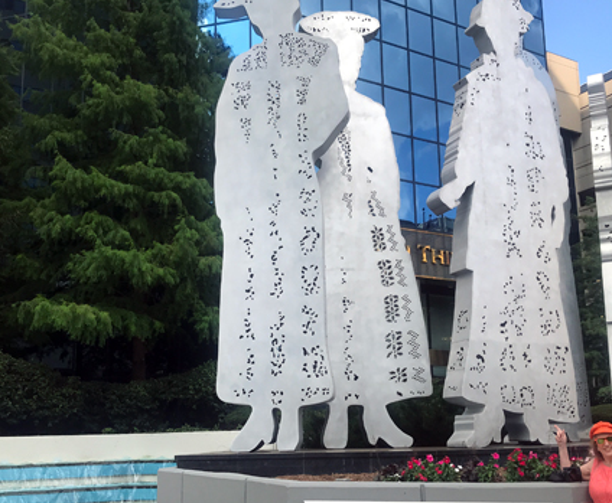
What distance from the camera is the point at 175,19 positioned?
21594mm

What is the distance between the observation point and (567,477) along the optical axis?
5.12m

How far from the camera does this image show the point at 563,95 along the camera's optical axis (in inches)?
1580

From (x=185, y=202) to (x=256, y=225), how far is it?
10.8 meters

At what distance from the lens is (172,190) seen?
19.8m

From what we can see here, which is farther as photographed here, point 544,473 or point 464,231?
point 464,231

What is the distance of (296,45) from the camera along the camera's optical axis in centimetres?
1062

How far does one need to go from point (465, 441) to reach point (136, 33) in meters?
16.3

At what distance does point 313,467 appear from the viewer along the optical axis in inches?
351

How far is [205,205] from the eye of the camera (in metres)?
20.5

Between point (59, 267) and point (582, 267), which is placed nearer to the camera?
point (59, 267)

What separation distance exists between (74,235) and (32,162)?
3625 millimetres

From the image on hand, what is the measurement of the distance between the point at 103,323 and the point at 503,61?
1119 cm

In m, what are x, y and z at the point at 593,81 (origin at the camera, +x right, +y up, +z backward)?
(4.85, 2.86, -12.65)

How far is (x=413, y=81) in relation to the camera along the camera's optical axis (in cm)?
3040

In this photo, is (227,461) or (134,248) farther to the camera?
(134,248)

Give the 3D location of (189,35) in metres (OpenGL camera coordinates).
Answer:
(-3.38, 6.28, -21.86)

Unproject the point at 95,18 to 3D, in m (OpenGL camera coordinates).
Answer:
(-6.24, 6.94, -22.37)

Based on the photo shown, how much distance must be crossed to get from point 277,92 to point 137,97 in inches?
412

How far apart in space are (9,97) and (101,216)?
5.96 m

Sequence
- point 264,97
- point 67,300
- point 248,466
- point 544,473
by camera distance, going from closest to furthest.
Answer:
point 544,473
point 248,466
point 264,97
point 67,300

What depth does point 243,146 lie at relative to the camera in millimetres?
10328

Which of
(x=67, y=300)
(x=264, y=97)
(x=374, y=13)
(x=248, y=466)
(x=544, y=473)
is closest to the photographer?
(x=544, y=473)
